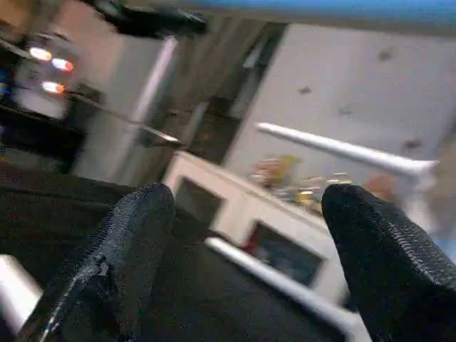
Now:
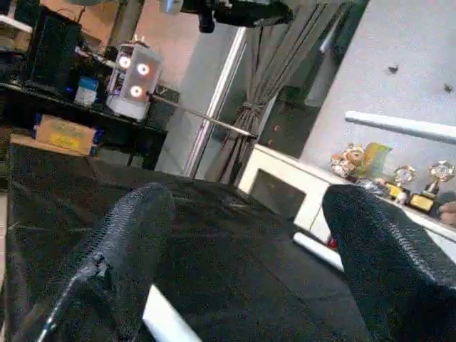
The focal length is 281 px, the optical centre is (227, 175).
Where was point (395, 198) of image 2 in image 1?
[302, 204]
